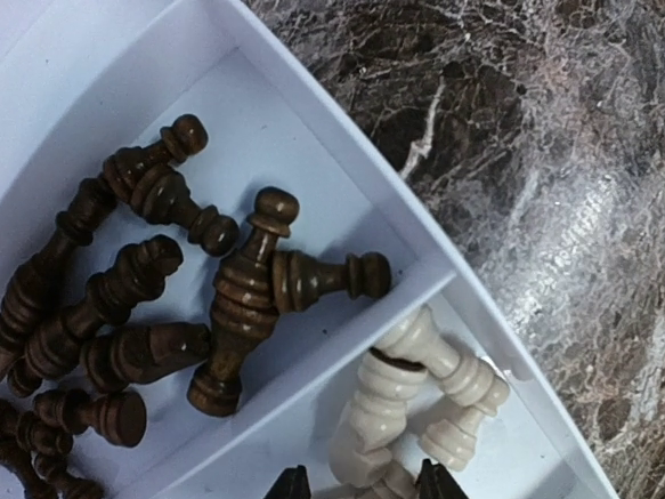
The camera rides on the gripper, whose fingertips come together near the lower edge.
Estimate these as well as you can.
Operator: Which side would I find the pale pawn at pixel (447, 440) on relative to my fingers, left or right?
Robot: right
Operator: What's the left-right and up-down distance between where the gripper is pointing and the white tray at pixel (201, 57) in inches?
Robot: 1.8 left / 4.1 up
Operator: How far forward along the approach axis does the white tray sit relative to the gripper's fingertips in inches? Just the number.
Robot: 1.7
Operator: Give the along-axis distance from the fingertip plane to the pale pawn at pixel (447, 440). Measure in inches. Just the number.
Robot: 0.3
